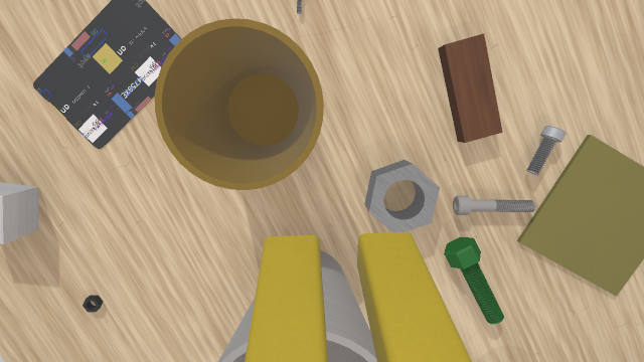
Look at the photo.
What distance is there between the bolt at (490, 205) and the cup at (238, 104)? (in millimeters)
168
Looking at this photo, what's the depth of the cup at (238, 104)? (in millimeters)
224
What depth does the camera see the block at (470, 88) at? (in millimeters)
218
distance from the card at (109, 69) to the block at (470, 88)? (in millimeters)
216
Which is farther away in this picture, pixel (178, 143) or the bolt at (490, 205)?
bolt at (490, 205)
